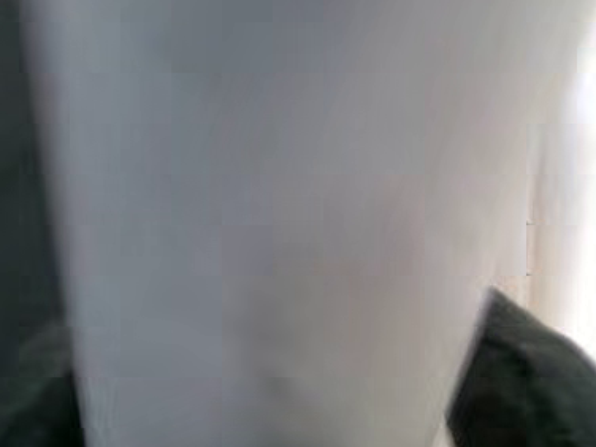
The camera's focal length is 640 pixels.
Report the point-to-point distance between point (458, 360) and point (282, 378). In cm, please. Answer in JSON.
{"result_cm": 2.2}

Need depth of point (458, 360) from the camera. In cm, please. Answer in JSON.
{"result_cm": 6.8}

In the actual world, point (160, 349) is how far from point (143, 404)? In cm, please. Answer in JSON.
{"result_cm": 0.6}

